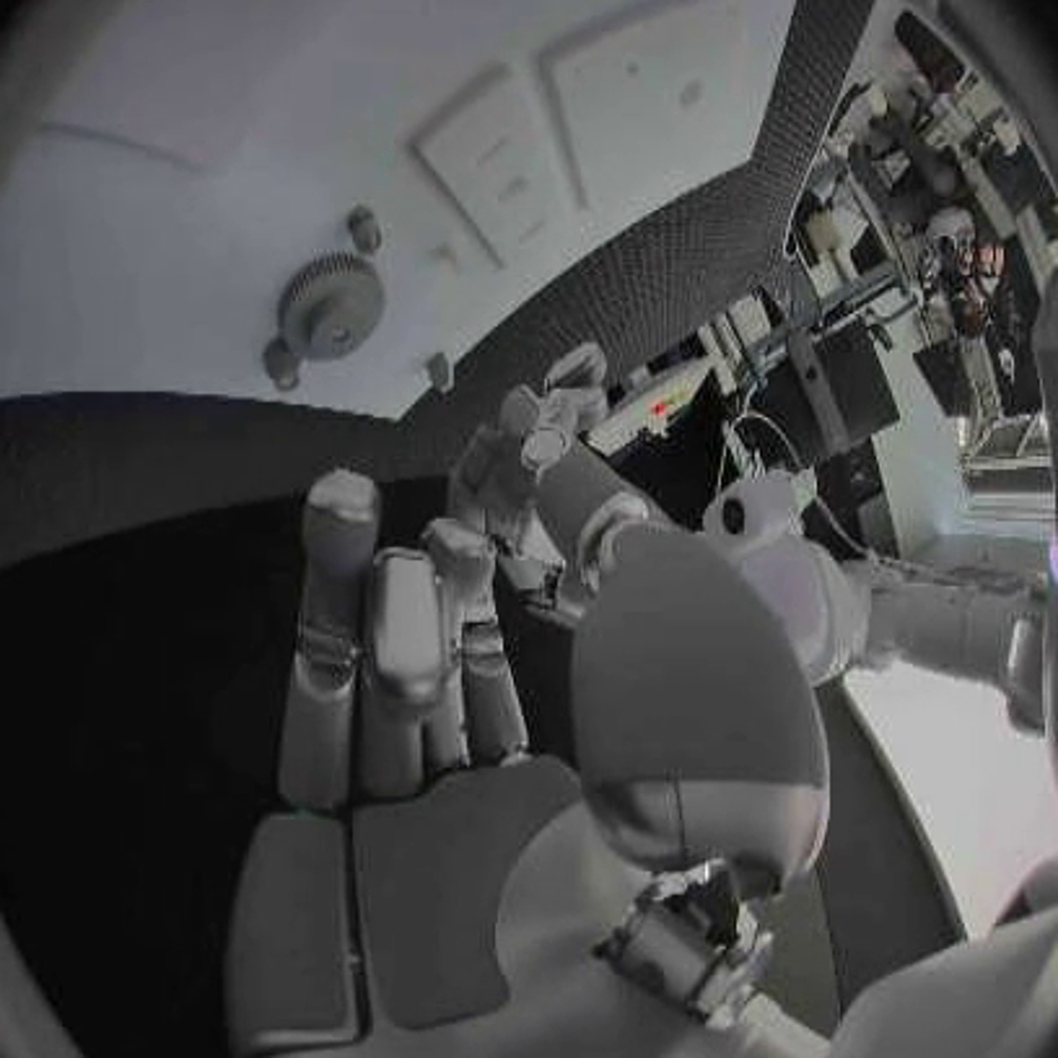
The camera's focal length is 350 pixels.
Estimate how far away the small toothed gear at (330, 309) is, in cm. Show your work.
True size ≈ 4.6 cm
Endpoints: (330, 255), (330, 359)
Size in the image = 359 − 255 = 104 px
Depth = focal length × true size ÷ size in the image = 350 × 4.6 ÷ 104 = 15.5 cm
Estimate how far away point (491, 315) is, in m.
0.255
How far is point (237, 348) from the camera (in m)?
0.137
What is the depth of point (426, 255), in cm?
16.9
